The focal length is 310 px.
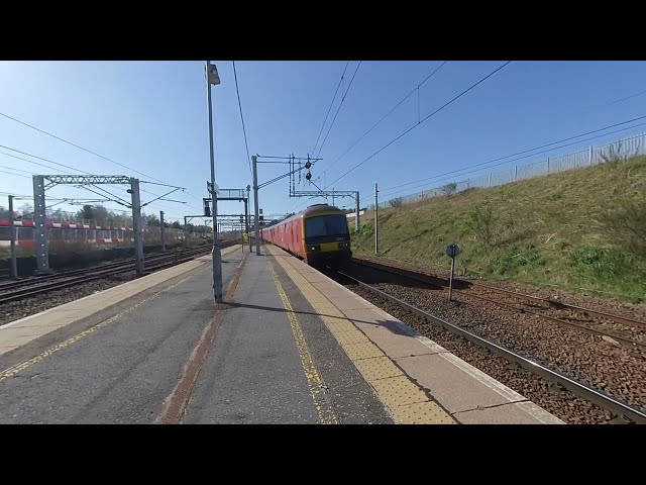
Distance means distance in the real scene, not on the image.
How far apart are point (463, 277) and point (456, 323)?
26.8 ft

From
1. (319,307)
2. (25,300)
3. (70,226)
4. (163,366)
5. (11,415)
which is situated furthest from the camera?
(70,226)

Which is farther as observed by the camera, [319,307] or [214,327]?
[319,307]

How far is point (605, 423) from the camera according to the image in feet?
11.0

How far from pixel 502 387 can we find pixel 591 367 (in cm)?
301

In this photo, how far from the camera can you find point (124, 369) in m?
4.21

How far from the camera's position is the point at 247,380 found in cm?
377

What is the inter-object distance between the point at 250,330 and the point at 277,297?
119 inches

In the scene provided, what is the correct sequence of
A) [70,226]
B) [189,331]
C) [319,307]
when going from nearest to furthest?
1. [189,331]
2. [319,307]
3. [70,226]

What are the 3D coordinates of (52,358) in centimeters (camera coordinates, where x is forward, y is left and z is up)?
(466, 401, -172)

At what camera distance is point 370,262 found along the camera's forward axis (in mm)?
22609

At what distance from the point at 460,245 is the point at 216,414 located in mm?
19173

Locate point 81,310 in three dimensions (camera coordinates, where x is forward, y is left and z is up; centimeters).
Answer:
(787, 606, -171)

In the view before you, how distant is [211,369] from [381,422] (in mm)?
2382

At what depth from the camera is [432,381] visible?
3574 mm

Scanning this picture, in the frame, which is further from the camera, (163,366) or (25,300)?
(25,300)

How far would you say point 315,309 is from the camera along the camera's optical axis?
7270 mm

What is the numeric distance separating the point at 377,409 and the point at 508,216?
18.9 metres

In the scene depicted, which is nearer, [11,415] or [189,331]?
[11,415]

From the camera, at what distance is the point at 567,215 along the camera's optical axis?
15.1m

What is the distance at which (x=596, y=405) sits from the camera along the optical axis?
383 cm

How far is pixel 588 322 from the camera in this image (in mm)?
7445

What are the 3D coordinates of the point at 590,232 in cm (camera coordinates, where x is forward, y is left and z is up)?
(1294, -1103, 39)
